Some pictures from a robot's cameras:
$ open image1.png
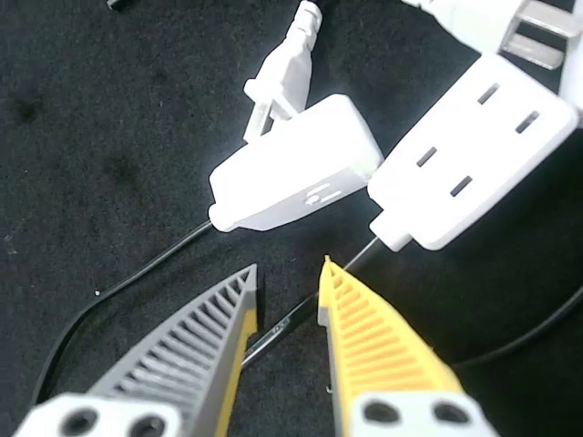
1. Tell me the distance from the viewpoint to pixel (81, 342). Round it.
7 in
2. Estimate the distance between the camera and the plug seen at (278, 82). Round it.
5 in
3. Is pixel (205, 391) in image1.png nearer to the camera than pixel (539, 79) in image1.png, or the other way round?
Pixel (205, 391) in image1.png
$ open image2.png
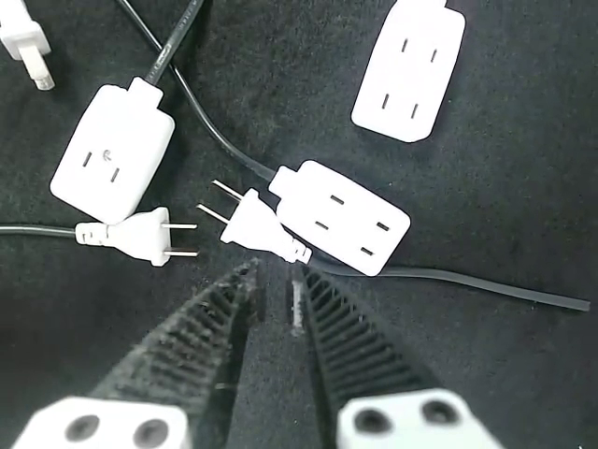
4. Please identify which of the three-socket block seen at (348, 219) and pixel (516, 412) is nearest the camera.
The three-socket block seen at (348, 219)
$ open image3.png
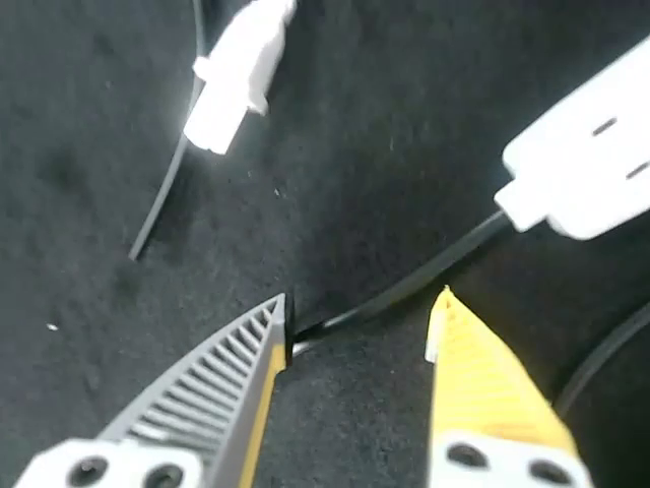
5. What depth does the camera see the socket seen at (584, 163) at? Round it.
4 in
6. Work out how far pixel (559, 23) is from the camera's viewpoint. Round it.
5 in
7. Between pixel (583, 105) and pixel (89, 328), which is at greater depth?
Pixel (89, 328)
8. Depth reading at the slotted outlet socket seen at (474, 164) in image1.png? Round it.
4 in
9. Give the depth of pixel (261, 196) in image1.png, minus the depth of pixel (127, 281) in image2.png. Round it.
-3 in
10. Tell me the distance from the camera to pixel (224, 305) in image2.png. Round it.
4 in
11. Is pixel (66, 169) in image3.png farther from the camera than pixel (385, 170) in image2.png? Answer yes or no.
No
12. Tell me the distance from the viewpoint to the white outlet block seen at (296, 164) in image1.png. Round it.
5 in
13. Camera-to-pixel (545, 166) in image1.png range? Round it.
5 in
